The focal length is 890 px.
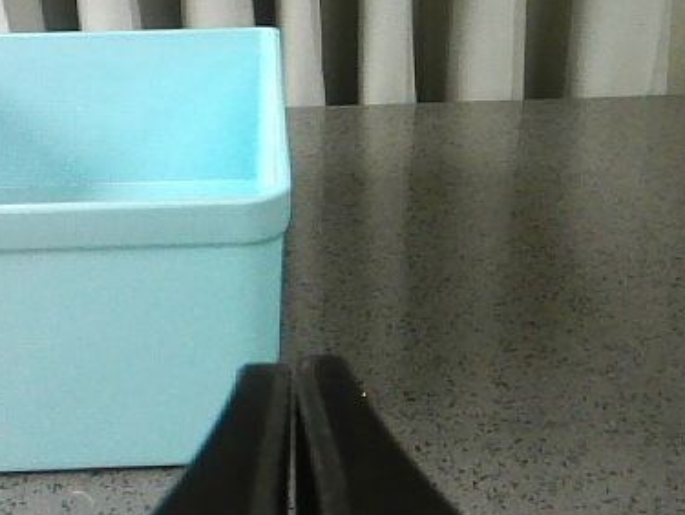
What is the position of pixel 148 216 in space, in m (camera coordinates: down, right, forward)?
(-0.012, -0.058, 0.266)

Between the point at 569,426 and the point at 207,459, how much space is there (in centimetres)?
27.3

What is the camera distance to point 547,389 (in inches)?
14.28

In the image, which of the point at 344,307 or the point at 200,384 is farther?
the point at 344,307

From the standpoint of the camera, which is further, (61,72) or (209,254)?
(61,72)

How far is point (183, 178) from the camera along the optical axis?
58.4 cm

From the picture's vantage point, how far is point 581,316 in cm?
41.7

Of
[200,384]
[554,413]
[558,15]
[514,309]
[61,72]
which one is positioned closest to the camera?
[200,384]

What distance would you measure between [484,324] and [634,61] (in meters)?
0.46

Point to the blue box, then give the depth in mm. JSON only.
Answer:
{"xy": [2, 340], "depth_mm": 283}

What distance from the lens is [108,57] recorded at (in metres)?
0.55

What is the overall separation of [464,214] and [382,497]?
1.509 feet

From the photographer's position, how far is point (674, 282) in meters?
0.45

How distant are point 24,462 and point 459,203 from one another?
32.1 cm

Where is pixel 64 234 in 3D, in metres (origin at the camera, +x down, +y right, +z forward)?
(-0.007, -0.083, 0.267)

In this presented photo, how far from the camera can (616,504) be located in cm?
30.2

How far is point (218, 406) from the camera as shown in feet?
0.98

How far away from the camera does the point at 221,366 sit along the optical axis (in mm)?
293
